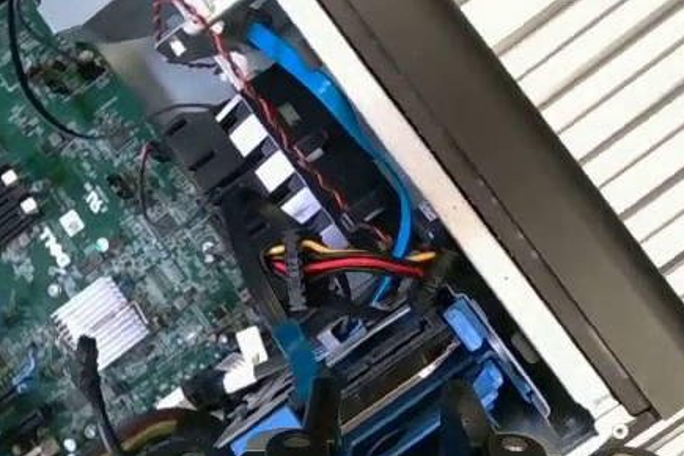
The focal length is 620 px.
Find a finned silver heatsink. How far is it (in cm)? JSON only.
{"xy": [101, 312], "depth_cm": 36.7}
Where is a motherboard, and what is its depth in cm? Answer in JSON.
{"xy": [7, 239], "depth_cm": 37.6}
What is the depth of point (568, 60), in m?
0.37
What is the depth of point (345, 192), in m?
0.27
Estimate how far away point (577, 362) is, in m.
0.20
